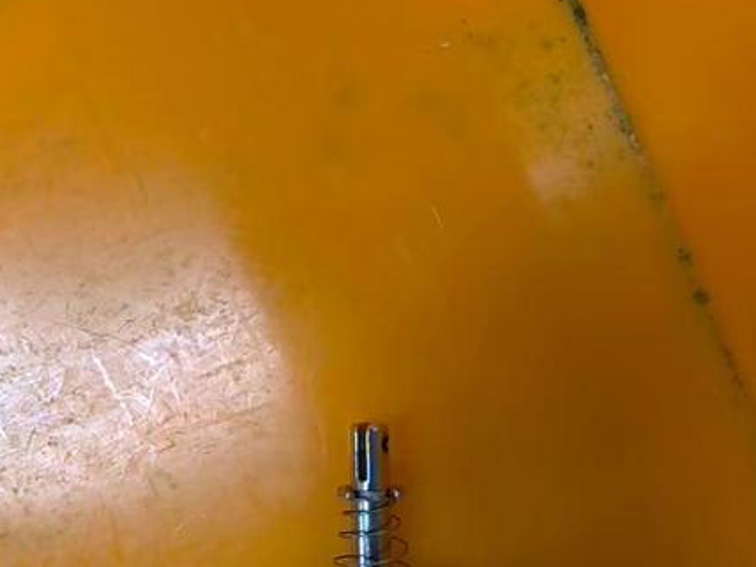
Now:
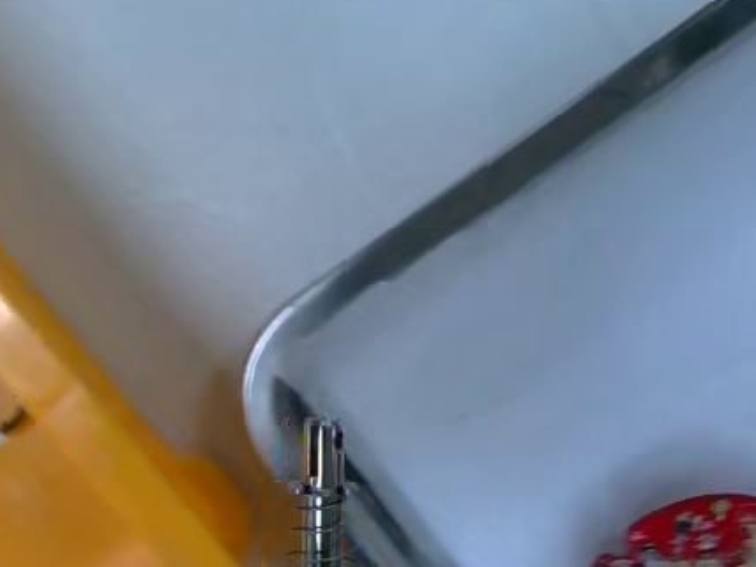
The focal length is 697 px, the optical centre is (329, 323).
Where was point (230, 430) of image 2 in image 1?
out of view
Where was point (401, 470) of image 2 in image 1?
out of view
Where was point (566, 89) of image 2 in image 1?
out of view
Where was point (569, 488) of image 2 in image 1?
out of view
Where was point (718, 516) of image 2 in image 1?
out of view
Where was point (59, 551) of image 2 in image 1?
out of view
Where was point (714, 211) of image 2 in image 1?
out of view
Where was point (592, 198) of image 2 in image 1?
out of view
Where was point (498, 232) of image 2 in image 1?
out of view
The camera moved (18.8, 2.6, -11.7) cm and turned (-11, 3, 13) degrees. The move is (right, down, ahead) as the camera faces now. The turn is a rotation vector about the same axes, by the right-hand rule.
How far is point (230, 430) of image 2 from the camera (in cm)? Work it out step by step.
Same point in image 1: out of view, so can't triangulate
Depth ≈ 24.6 cm
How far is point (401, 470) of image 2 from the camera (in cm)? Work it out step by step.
Same point in image 1: out of view, so can't triangulate
Depth ≈ 24.9 cm
